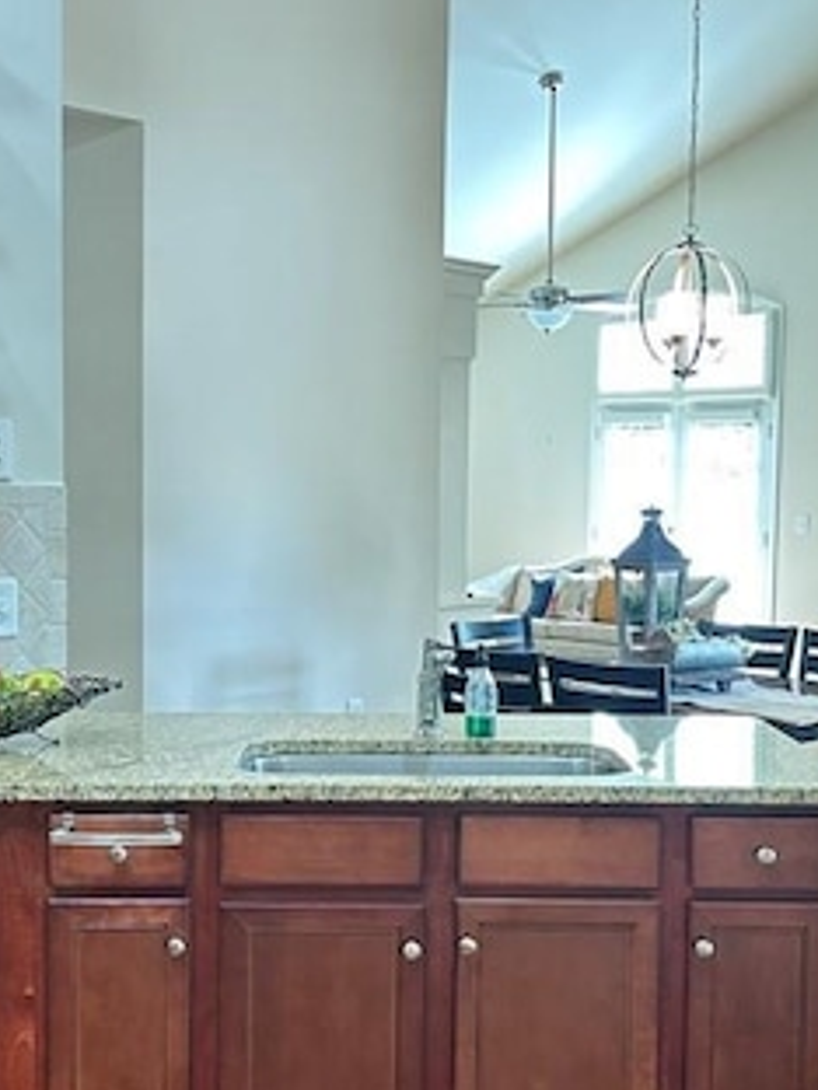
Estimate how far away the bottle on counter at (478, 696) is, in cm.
310.5
